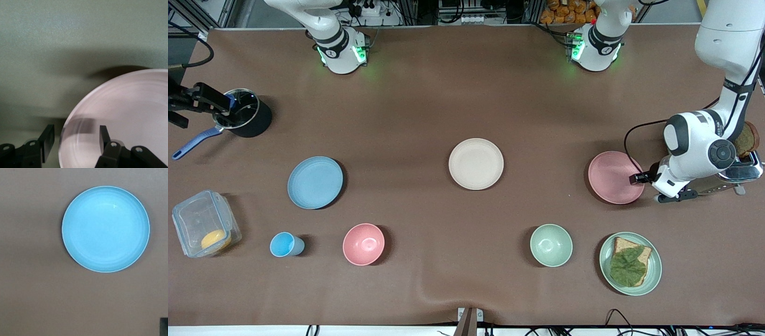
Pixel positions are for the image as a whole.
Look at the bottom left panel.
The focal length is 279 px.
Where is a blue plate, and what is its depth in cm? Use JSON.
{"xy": [105, 228], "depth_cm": 64.9}
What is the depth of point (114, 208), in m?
0.64
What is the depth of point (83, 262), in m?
0.65
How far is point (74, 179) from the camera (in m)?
0.64
